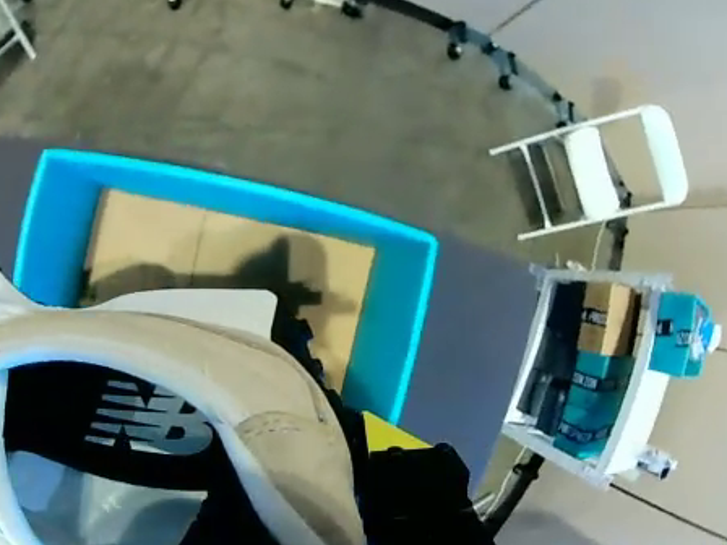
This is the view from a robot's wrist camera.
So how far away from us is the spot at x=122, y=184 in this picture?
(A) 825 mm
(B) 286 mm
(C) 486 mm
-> (B)
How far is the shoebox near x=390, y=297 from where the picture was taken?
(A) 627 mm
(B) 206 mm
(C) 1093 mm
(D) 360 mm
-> (D)
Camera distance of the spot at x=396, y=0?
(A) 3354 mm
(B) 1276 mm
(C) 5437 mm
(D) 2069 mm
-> (B)
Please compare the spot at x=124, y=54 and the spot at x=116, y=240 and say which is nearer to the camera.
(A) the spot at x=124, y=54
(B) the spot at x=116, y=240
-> (B)
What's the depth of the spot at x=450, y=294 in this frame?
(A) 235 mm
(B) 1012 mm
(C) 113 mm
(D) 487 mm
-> (D)
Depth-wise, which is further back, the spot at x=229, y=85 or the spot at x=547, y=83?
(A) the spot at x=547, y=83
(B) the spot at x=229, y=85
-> (A)
